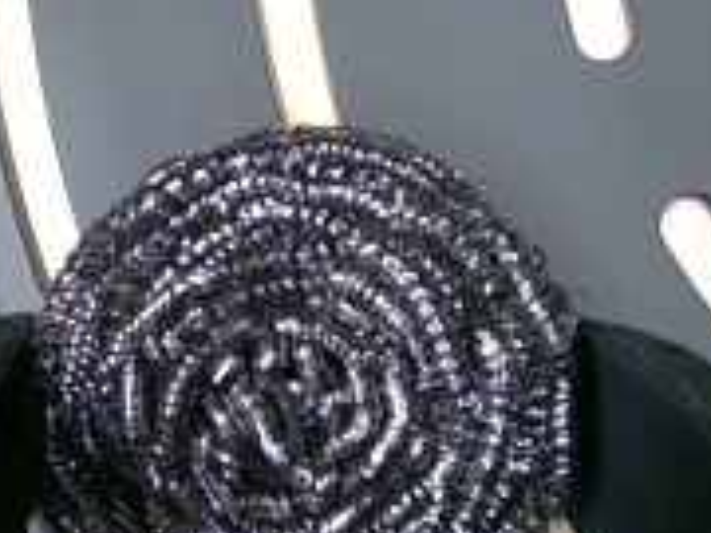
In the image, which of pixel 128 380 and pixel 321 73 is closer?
pixel 128 380

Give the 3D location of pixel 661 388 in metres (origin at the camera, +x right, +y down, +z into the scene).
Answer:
(0.027, 0.011, 0.081)

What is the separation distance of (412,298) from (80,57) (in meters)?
0.07

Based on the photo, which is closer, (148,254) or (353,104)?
(148,254)

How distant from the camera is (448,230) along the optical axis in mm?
75

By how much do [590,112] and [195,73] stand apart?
0.179 ft

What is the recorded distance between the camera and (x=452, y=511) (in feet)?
0.24

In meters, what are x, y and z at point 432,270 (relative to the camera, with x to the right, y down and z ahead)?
(0.006, 0.000, 0.074)

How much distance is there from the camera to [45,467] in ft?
0.25

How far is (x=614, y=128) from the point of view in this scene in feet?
0.41

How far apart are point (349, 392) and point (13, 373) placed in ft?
0.11

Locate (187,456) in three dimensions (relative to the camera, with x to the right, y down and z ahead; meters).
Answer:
(-0.014, 0.016, 0.071)

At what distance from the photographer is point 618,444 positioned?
86mm

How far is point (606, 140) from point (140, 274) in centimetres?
7.5

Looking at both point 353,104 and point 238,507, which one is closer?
point 238,507

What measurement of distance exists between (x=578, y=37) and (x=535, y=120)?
12mm

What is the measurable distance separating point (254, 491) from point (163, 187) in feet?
0.09

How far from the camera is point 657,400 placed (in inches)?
3.18

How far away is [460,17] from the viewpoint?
123 millimetres

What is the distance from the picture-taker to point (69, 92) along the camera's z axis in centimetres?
12.1

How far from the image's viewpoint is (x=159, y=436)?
7.1 cm
